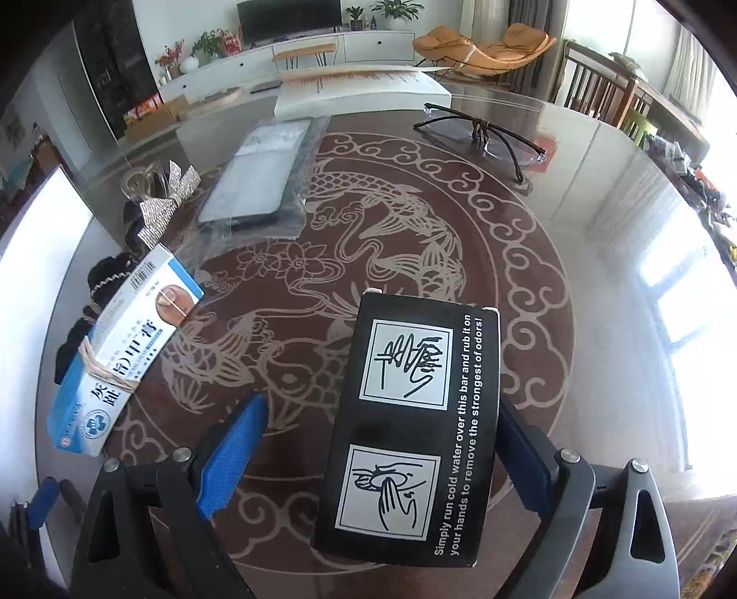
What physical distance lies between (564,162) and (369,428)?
326mm

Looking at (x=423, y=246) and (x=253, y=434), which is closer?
(x=253, y=434)

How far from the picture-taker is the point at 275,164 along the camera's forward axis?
0.197 meters

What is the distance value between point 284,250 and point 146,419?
138mm

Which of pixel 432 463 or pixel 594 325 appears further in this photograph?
pixel 594 325

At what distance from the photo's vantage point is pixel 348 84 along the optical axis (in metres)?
0.260

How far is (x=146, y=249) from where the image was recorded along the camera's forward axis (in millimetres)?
180

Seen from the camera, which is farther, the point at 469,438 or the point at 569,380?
the point at 569,380

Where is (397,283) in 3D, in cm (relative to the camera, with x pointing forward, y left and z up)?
(15.6, -1.4, 1.9)

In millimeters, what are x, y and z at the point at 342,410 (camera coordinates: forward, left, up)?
(96, 11, -33)

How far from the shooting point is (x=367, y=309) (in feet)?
0.374

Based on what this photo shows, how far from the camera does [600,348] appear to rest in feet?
0.438

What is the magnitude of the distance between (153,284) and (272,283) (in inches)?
2.77

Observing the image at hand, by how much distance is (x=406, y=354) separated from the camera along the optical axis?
105mm

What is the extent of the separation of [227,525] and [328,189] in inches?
8.78

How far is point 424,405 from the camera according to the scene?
0.316ft

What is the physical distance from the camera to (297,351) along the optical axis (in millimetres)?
139

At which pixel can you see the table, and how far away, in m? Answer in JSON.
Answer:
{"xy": [576, 231], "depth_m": 0.177}
